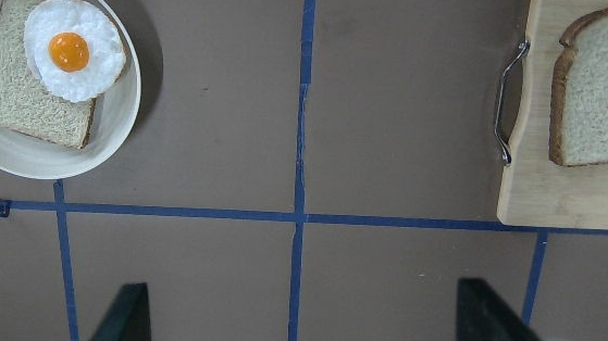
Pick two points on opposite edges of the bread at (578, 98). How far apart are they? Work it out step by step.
Physical span ≈ 12.5 cm
Endpoints: (578, 20), (578, 165)
Apparent span = 165 - 20 = 145 px
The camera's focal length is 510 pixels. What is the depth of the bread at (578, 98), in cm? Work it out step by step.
Distance from the camera = focal length × physical span / apparent span = 510 × 12.5 / 145 = 44.0 cm
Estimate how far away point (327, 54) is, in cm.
45.2
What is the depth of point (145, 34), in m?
0.457
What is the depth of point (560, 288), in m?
0.500
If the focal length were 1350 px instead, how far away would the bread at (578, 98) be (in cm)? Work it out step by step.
Distance from the camera = focal length × physical span / apparent span = 1350 × 12.5 / 145 = 116.4 cm
